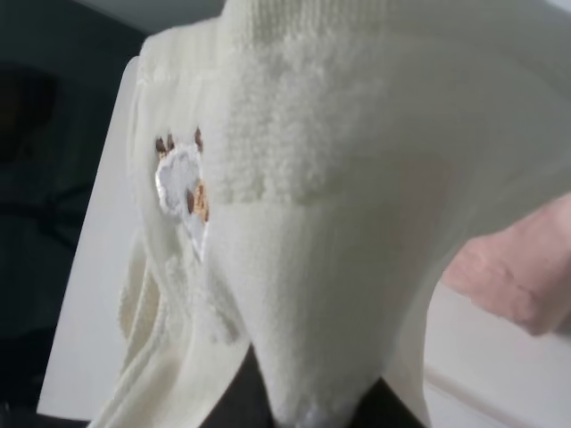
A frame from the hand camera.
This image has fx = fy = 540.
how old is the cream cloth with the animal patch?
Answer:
Can't tell from the photo.
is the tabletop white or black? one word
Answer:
White
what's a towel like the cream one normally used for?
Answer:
Drying hands or skin.
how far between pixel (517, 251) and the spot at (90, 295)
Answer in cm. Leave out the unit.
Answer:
52.6
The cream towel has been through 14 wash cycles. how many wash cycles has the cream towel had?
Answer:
The cream towel has had 14 wash cycles.
